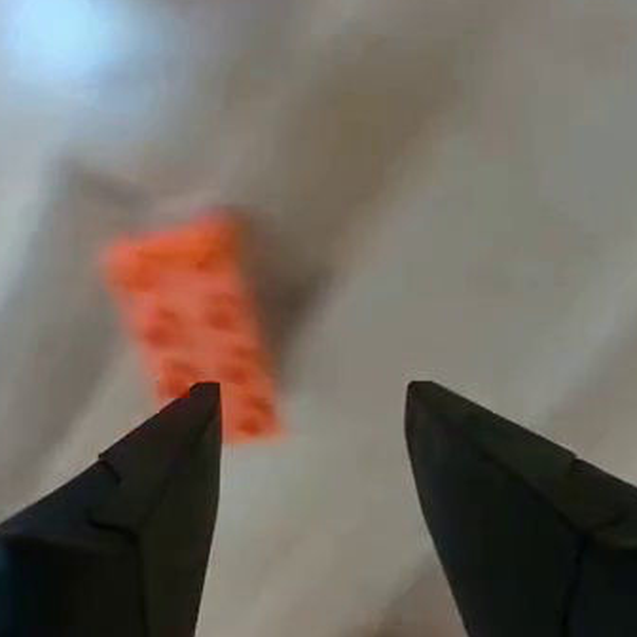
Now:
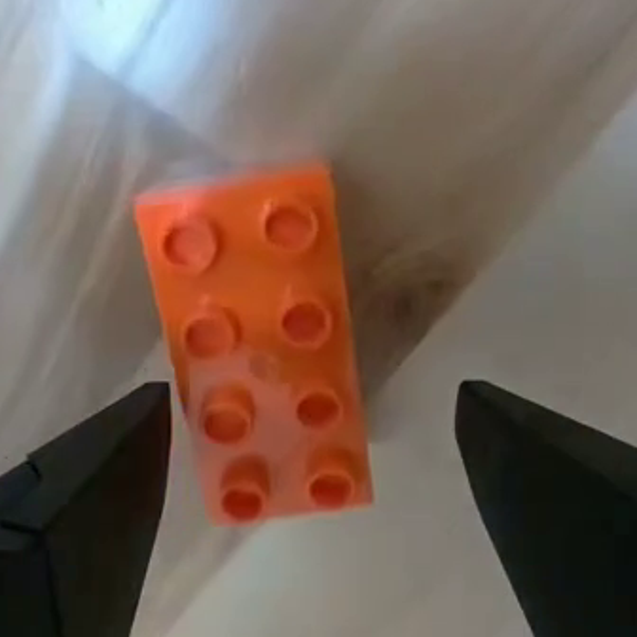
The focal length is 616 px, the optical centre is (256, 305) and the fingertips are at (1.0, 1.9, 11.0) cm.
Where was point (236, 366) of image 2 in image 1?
[177, 349]
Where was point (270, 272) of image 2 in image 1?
[199, 287]
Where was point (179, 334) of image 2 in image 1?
[138, 330]
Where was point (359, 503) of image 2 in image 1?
[272, 434]
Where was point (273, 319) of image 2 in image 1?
[200, 319]
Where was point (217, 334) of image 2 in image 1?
[165, 328]
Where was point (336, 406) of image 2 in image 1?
[252, 370]
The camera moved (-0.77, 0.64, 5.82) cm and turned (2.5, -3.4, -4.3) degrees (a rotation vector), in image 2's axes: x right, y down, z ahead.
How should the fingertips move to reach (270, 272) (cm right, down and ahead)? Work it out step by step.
In image 1: (199, 287)
Lens distortion: small
Without the rotation = (199, 287) rotated by (-2.5, 3.4, 4.3) degrees = (236, 311)
Disparity in y = 311 - 272 = 39 px
Pixels from centre = 311 - 305 = 6 px
Depth = (focal length · move down - pixels from centre · move ahead) / disparity = (616 · 0.64 - 6 · 5.82) / 39 = (394.24 - 34.92) / 39 = 359.32 / 39 = 9.2 cm
Right of the camera = (x - centre x) · depth / focal length = (270 - 256) · 9.2 / 616 = 0.2 cm
Down from the camera = (y - centre y) · depth / focal length = (272 - 305) · 9.2 / 616 = -0.5 cm
From the fingertips = (right, down, depth) - fingertips = (0.2, -0.5, 9.2) - (1.0, 1.9, 11.0) = (-0.8, -2.4, -1.8) cm
Is that point where the fingertips would close? no
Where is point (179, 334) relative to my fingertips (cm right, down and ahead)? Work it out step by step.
In image 1: (138, 330)
Lens distortion: small
Without the rotation = (138, 330) rotated by (-2.5, 3.4, 4.3) degrees = (173, 349)
Disparity in y = 349 - 334 = 15 px
Pixels from centre = 349 - 305 = 44 px
Depth = (focal length · move down - pixels from centre · move ahead) / disparity = (616 · 0.64 - 44 · 5.82) / 15 = (394.24 - 256.08) / 15 = 138.16 / 15 = 9.2 cm
Right of the camera = (x - centre x) · depth / focal length = (179 - 256) · 9.2 / 616 = -1.1 cm
Down from the camera = (y - centre y) · depth / focal length = (334 - 305) · 9.2 / 616 = 0.4 cm
From the fingertips = (right, down, depth) - fingertips = (-1.1, 0.4, 9.2) - (1.0, 1.9, 11.0) = (-2.1, -1.5, -1.8) cm
Is that point where the fingertips would close? no
